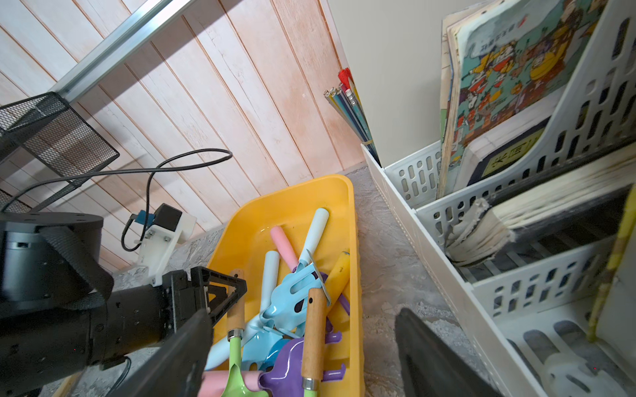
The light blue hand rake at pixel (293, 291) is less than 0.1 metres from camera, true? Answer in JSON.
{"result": false}
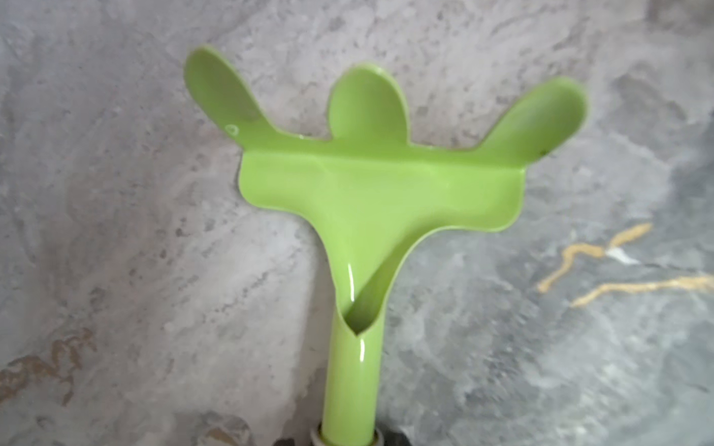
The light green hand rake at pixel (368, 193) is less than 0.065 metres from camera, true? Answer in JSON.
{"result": false}
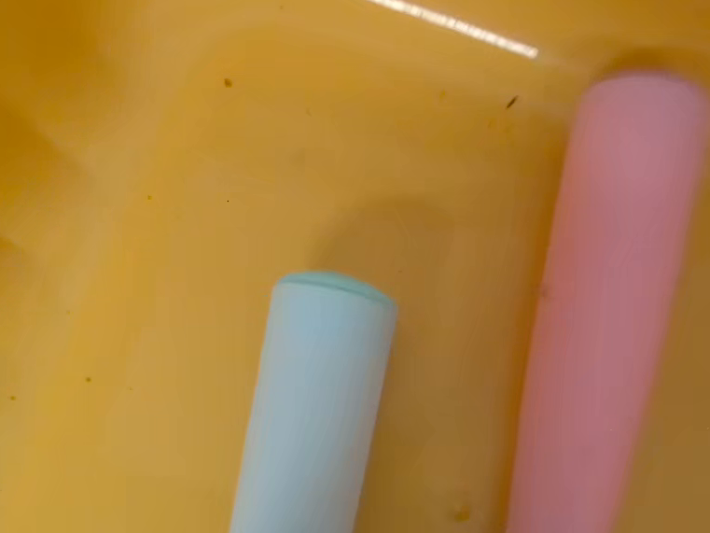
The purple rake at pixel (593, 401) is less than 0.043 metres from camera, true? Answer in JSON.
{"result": false}
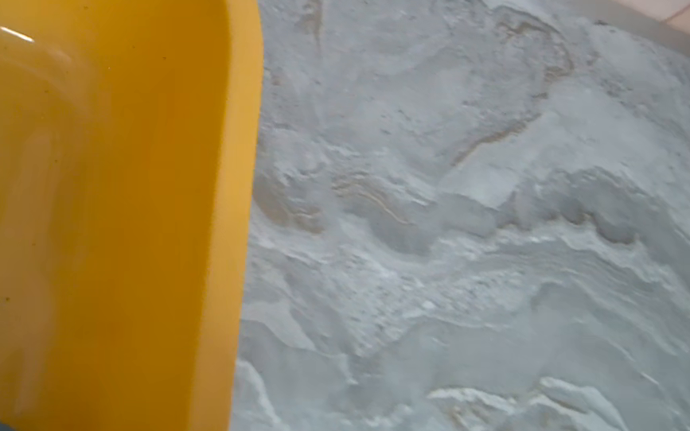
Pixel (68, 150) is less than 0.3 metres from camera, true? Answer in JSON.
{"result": true}
